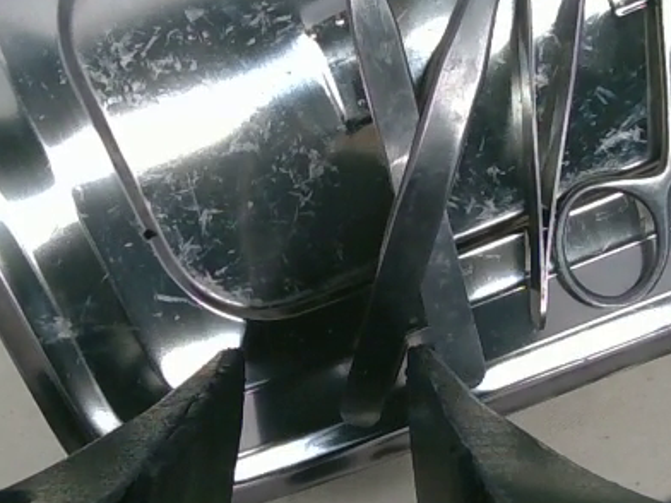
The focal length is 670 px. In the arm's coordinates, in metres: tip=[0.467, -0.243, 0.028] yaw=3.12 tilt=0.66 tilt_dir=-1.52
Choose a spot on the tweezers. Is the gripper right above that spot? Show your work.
Tweezers: pixel (439, 158)
Going straight down, the gripper lands at: (329, 348)
Offset right in the picture ≈ 0.023 m
Offset up in the picture ≈ 0.044 m
Picture right, in the arm's axes = (cos(yaw), sin(yaw)) = (cos(3.12), sin(3.12)) = (-1.000, 0.022)
Picture up, in the arm's axes = (-sin(yaw), cos(yaw)) = (-0.022, -1.000)
Move = offset right × picture right + offset up × picture up = 0.023 × (-1.000, 0.022) + 0.044 × (-0.022, -1.000) = (-0.024, -0.043) m
New position = tip + move = (0.467, -0.243) + (-0.024, -0.043) = (0.443, -0.286) m
Distance to move = √((-0.024)² + (-0.043)²) = 0.049 m
Lined up (within 0.02 m)? 0.049 ≥ 0.02, so no
